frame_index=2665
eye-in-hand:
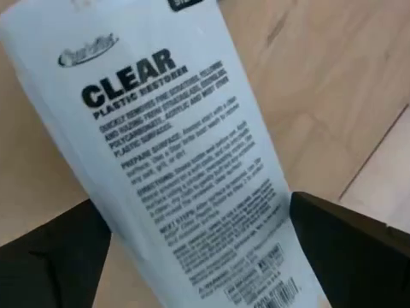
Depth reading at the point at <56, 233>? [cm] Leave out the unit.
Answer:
6.6
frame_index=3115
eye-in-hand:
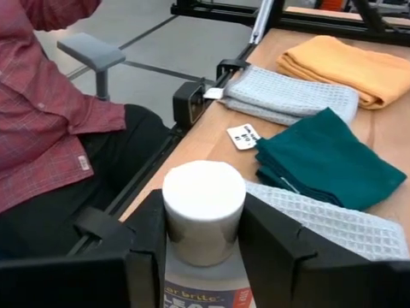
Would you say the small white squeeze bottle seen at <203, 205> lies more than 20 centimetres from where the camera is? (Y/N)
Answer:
N.
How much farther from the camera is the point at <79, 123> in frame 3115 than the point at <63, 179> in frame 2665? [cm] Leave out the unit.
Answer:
48.0
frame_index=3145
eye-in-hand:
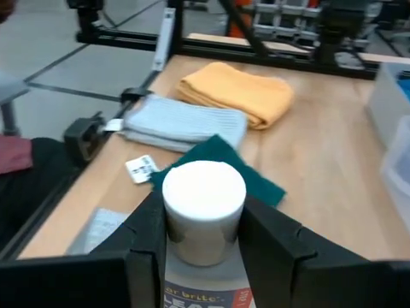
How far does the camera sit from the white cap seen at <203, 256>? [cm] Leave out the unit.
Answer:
8.9
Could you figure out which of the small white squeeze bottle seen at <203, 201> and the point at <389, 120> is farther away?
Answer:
point at <389, 120>
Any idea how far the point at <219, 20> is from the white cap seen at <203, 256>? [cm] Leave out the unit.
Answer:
327.6
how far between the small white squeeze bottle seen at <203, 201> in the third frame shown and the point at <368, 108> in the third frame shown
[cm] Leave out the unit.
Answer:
56.5
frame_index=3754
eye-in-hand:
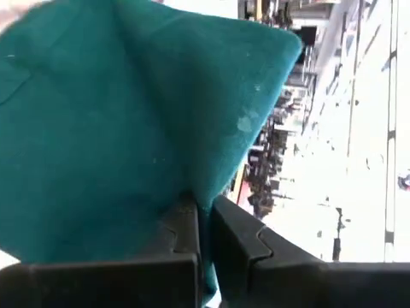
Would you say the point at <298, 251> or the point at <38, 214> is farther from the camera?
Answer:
point at <38, 214>
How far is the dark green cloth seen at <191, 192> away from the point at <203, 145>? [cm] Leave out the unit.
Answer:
1.8
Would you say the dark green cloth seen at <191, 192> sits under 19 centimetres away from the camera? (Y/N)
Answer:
Y.
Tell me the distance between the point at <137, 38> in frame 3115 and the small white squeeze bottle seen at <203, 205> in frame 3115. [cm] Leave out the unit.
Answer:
310.9
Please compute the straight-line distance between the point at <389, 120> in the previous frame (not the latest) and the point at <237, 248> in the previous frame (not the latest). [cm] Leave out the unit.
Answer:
45.9
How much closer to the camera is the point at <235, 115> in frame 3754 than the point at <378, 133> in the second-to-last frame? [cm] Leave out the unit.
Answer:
38.8
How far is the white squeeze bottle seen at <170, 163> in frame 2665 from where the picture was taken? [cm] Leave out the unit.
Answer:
8.0
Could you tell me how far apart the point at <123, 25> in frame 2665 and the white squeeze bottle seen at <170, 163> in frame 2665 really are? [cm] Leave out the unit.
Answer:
3.9
